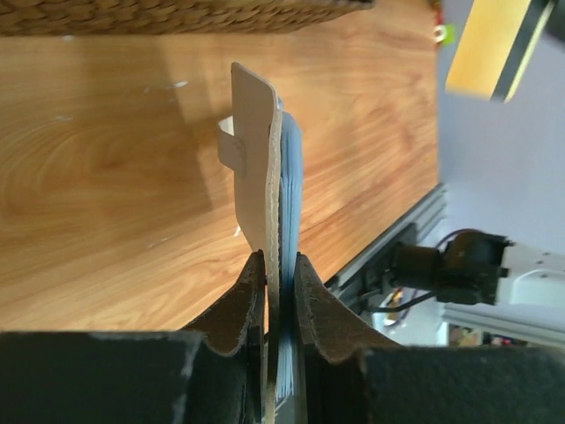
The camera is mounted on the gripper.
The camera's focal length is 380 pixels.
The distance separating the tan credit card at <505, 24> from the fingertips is thirteen centimetres.
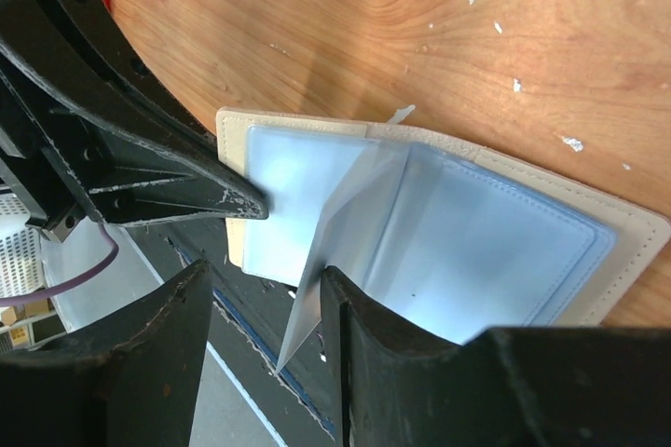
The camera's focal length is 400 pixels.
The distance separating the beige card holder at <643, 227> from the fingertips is twelve centimetres.
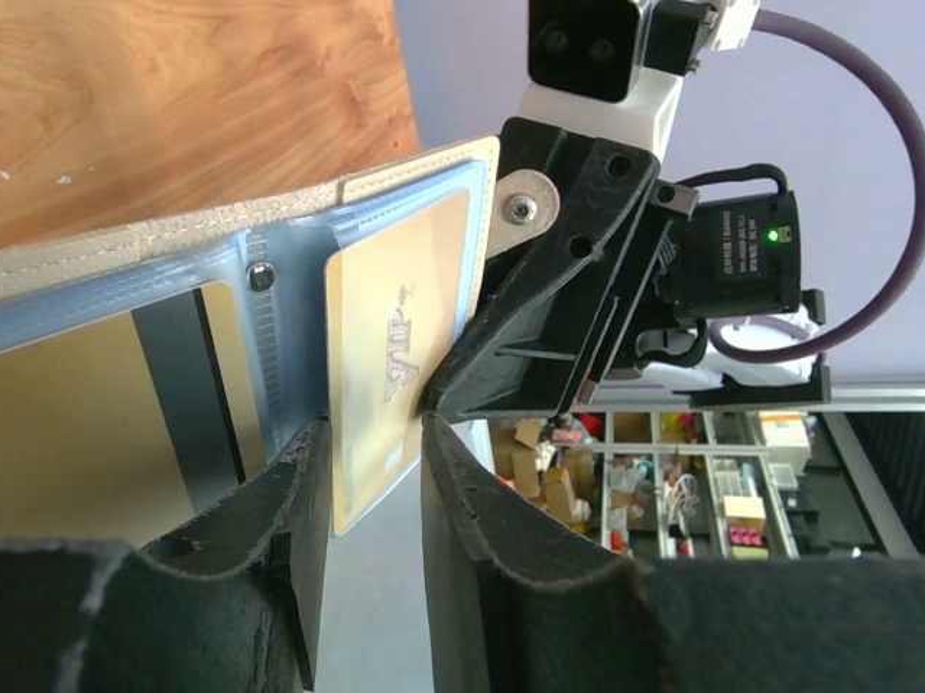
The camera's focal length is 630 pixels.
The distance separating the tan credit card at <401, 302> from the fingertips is three centimetres.
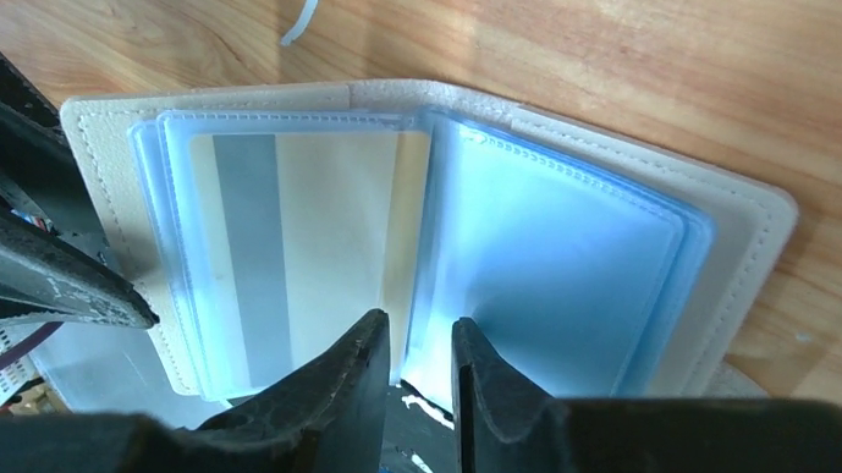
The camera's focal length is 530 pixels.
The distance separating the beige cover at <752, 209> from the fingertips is nine centimetres.
